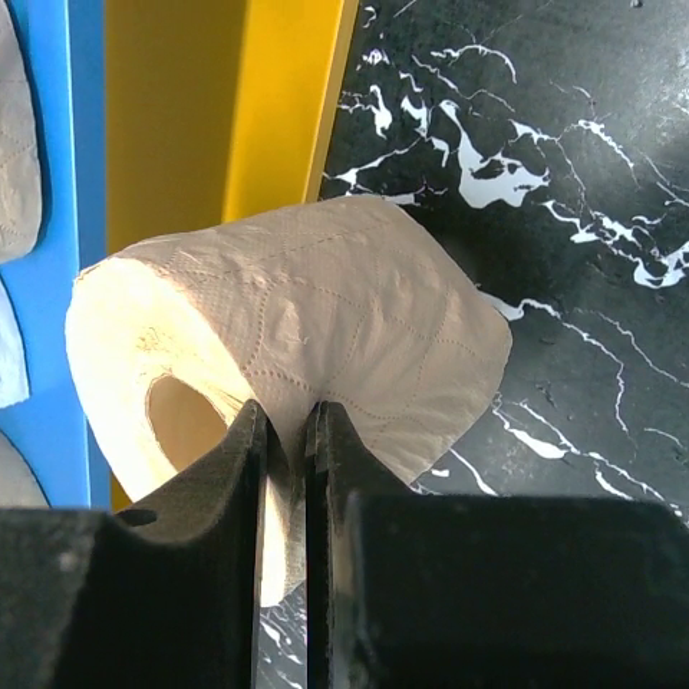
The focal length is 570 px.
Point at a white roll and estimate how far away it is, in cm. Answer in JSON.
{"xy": [297, 307], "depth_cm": 14.3}
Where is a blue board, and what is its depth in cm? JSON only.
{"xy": [61, 32], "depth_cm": 16.2}
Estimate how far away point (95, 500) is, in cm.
28.0
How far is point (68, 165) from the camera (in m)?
0.183
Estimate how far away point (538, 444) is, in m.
0.280
